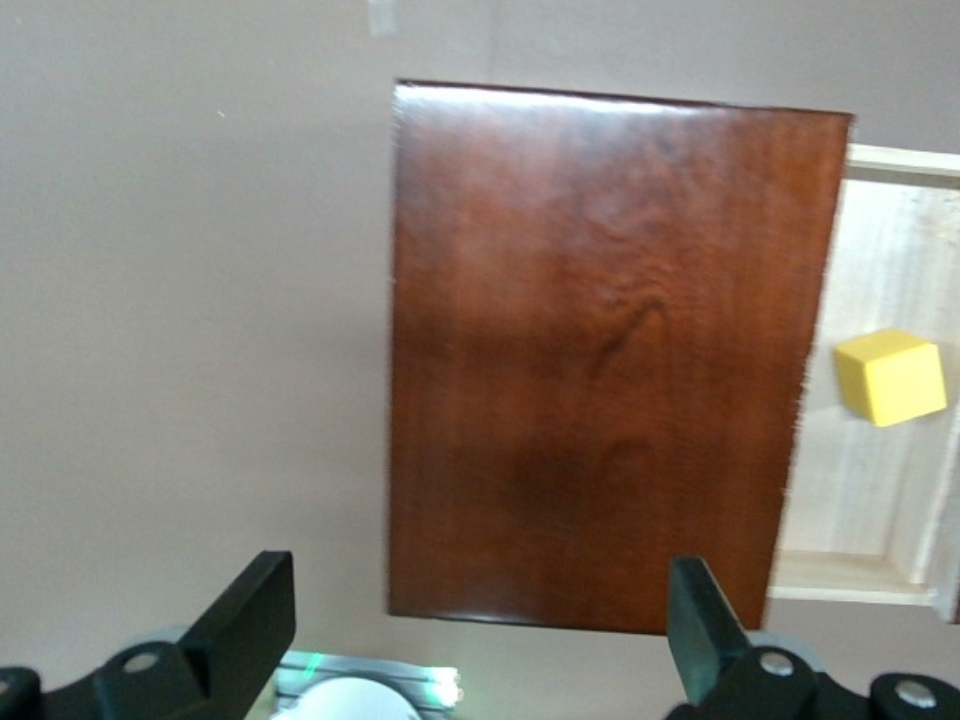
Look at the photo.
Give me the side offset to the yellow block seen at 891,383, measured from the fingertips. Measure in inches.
right: 10.3

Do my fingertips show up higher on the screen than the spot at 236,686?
yes

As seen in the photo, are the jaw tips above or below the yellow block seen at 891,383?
below

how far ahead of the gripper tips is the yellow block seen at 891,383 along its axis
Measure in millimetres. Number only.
267

